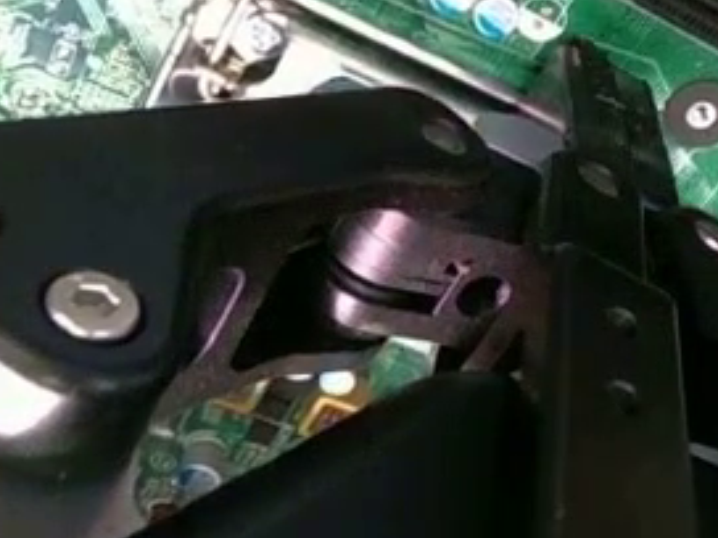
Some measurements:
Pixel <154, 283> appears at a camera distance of 8.0 cm.
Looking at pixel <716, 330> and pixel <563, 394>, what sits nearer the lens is pixel <563, 394>.
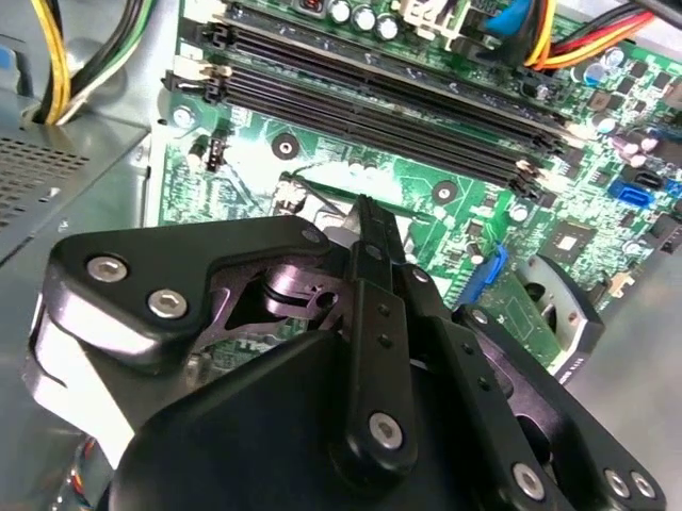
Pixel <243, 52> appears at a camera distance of 15.7 cm.
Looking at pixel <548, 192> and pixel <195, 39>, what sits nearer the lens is pixel <195, 39>.
